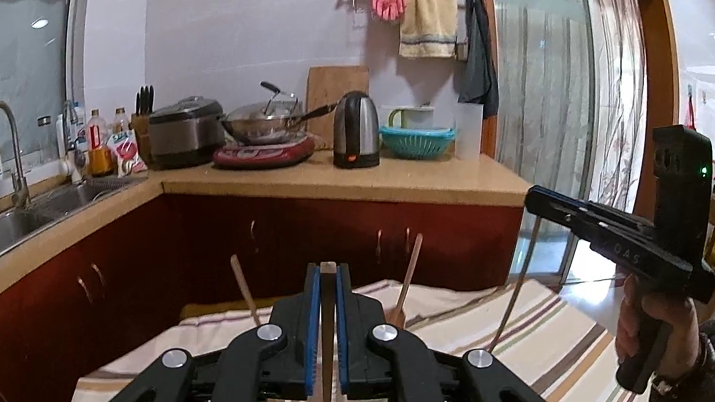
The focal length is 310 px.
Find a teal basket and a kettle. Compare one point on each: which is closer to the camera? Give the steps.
Teal basket: at (406, 143), depth ≈ 100.5 cm
Kettle: at (357, 141), depth ≈ 88.9 cm
Compare the depths: 88.9 < 100.5
Closer to the camera: kettle
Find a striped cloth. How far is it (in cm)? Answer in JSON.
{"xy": [557, 350], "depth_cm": 39.6}
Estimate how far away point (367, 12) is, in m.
1.12
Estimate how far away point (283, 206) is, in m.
0.83
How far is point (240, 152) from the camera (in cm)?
95.4
